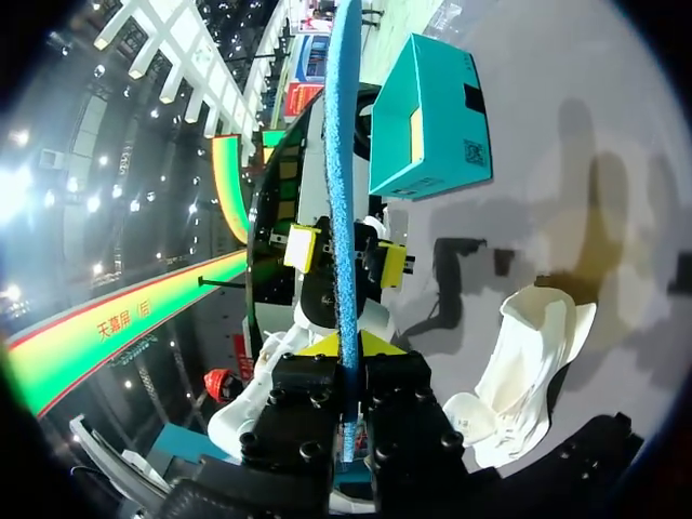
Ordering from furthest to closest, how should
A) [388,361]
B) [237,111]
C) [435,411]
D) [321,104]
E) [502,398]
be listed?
[237,111], [321,104], [502,398], [388,361], [435,411]

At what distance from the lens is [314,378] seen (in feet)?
0.237

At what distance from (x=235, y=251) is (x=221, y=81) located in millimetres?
5744

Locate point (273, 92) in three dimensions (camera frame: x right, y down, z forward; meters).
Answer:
(-2.635, -5.297, 6.110)

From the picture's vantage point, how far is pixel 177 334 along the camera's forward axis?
4.725m

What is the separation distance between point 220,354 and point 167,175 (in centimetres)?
570.7

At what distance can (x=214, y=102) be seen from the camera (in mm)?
5175

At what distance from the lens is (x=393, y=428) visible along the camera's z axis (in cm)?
5.4

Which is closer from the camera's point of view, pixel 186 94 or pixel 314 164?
pixel 314 164

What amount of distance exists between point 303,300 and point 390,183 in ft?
1.115

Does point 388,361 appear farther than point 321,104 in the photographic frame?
No

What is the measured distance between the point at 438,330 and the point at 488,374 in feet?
0.977

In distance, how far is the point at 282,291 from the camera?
269.4 cm

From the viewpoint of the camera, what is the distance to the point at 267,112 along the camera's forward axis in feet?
20.473

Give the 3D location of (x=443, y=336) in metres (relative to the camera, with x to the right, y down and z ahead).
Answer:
(0.209, 0.198, 0.462)

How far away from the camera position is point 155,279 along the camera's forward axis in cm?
425.1

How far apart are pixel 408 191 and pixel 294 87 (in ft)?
24.054

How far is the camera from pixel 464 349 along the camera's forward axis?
0.379m

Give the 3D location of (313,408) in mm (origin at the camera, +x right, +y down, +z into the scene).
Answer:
(-13, 55, 65)

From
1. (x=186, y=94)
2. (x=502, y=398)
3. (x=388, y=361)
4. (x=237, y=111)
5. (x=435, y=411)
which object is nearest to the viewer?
(x=435, y=411)

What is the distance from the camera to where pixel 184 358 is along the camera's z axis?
4.778 m

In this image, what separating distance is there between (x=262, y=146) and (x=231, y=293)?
4.647 m

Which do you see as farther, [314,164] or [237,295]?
[237,295]
